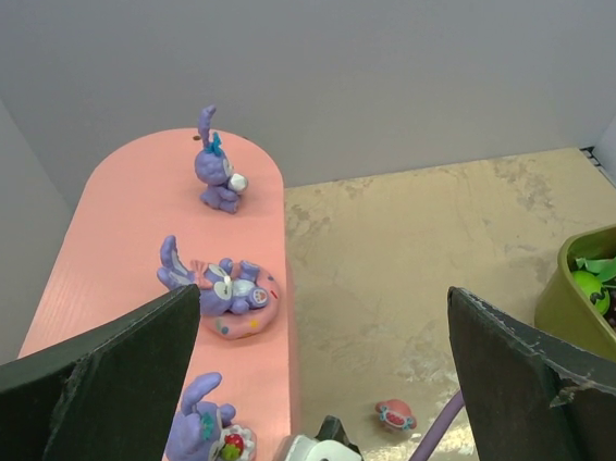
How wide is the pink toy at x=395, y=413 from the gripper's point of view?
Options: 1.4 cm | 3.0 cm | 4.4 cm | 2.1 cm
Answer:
4.4 cm
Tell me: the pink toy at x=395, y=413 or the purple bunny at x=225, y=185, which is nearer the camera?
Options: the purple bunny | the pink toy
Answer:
the purple bunny
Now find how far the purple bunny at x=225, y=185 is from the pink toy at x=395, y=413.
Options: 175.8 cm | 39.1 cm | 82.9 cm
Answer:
39.1 cm
